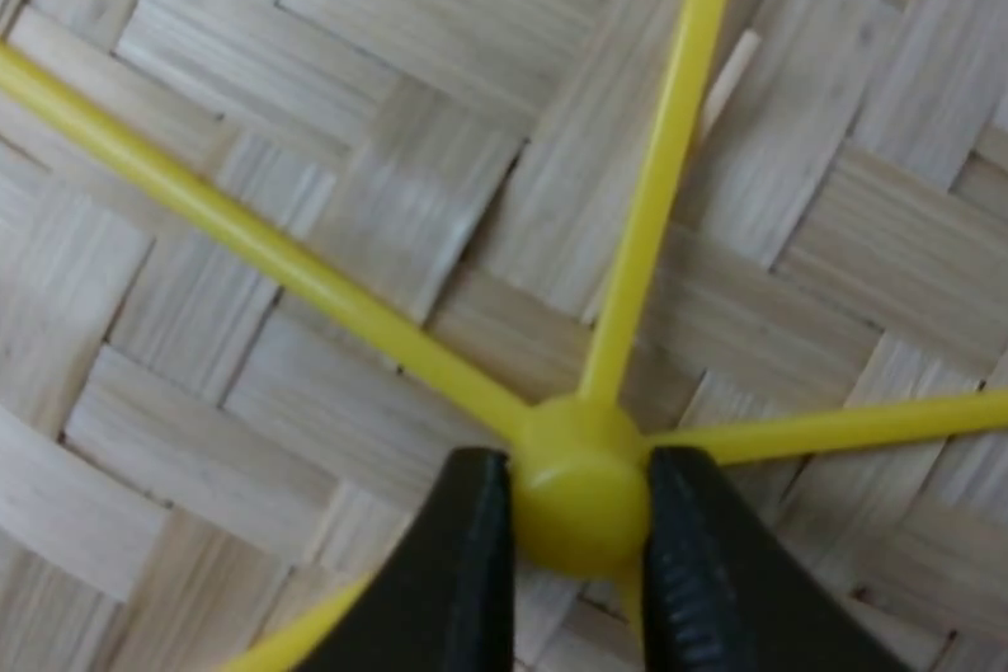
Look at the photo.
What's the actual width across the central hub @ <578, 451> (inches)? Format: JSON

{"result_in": 0.5}

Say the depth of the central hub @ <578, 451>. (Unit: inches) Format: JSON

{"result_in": 4.3}

